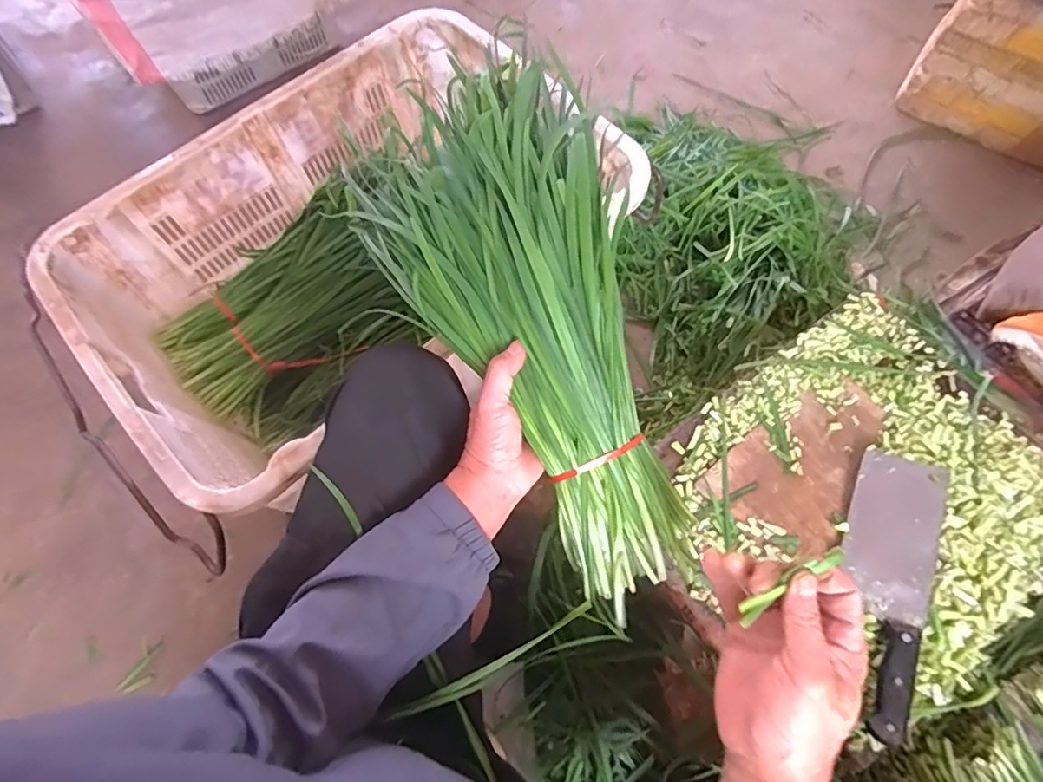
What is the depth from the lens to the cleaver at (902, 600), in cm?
56.5
